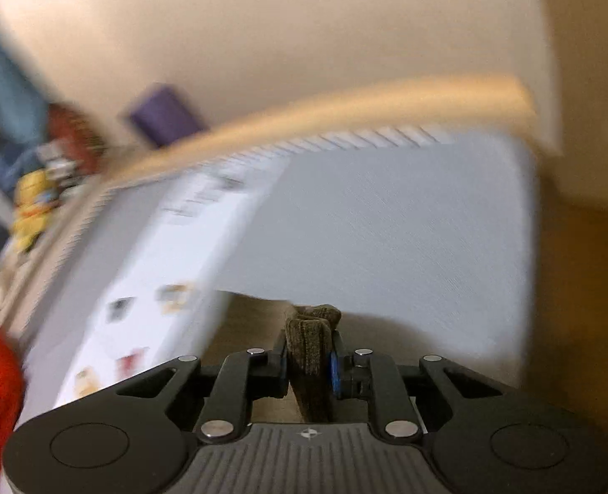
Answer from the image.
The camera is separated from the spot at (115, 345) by 47.6 centimetres.
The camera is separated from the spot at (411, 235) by 30.6 centimetres.
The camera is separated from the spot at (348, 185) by 40.5 centimetres.
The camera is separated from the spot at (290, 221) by 42.0 centimetres.
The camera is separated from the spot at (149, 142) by 119.7 centimetres.
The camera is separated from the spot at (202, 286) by 43.9 centimetres.
